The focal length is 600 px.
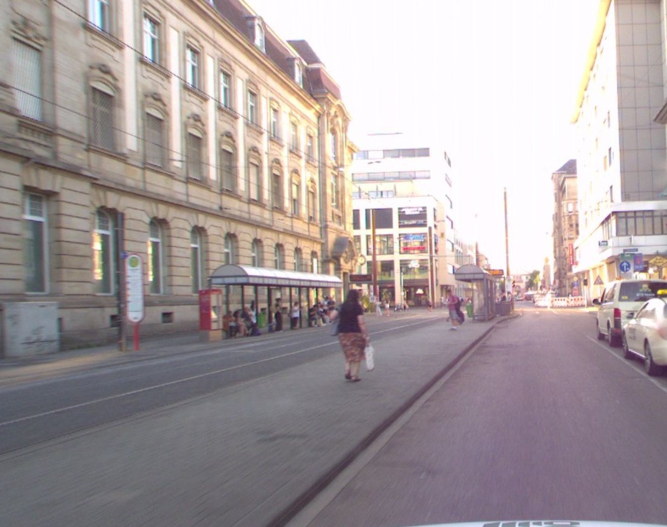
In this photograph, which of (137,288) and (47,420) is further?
(137,288)

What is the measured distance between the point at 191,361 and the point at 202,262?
18179 millimetres

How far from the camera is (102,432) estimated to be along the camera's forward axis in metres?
7.42

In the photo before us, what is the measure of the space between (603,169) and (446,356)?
43071 millimetres

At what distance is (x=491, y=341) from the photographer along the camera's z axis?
764 inches

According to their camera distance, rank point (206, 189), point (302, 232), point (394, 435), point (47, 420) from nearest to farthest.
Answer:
point (394, 435) → point (47, 420) → point (206, 189) → point (302, 232)

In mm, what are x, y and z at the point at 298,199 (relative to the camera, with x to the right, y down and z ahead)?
(-1883, -4695, 48406)

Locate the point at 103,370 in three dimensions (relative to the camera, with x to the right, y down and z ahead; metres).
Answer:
(-5.05, 2.56, 16.66)

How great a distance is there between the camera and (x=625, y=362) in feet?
38.8

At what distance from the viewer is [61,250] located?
25028 mm

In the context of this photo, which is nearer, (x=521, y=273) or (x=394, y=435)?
(x=394, y=435)

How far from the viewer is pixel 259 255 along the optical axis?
4186 cm

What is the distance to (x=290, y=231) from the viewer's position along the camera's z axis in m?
45.4

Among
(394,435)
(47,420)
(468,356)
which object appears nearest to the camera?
(394,435)

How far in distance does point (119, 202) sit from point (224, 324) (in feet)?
22.1

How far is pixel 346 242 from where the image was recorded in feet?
177

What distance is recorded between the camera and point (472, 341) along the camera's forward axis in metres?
17.7

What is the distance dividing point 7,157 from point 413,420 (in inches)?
750

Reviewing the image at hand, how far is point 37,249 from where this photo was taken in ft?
82.2

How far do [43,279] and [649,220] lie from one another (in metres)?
35.6

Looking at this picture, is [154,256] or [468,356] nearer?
[468,356]

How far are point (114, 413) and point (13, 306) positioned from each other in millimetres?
13698

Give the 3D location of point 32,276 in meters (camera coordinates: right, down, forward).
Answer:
(-9.53, 0.54, 24.86)
